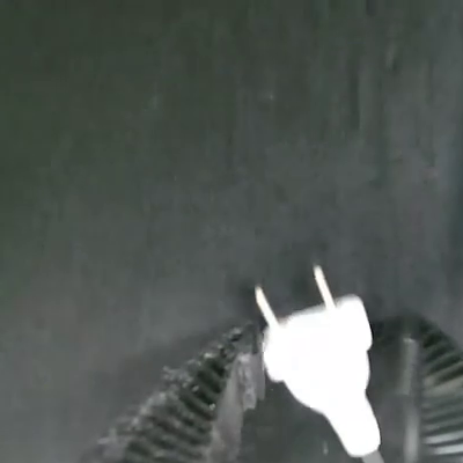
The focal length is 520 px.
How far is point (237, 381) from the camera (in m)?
0.11
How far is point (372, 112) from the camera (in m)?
0.10
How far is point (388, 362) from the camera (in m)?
0.13
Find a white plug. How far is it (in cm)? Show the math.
Pixel: (316, 347)
Endpoints: (266, 371), (367, 357)
Size in the image = √((367 - 266)² + (371 - 357)²) = 102 px
Actual size ≈ 2.2 cm
Distance from the camera = focal length × actual size / size in the image = 520 × 2.2 / 102 = 11.2 cm
